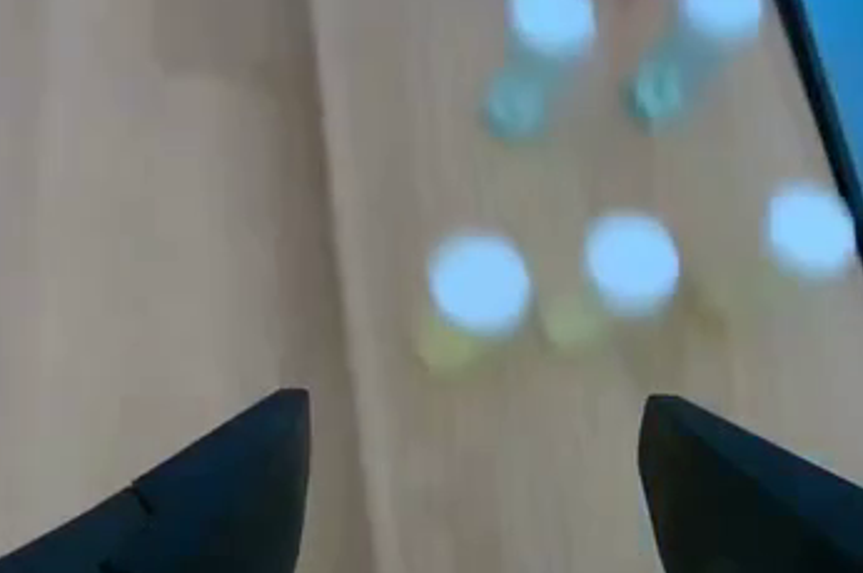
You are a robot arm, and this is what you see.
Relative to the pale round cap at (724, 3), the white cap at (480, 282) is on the left in the image.
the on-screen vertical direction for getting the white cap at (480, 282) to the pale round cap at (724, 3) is up
